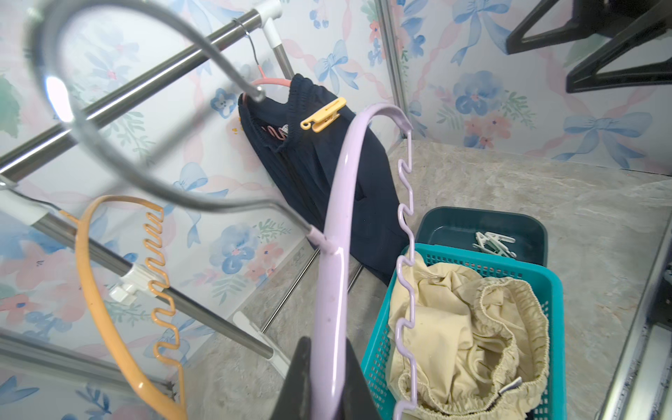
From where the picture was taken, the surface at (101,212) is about 49 centimeters away.
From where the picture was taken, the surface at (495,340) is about 35 centimeters away.
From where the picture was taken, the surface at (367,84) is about 83 centimeters away.
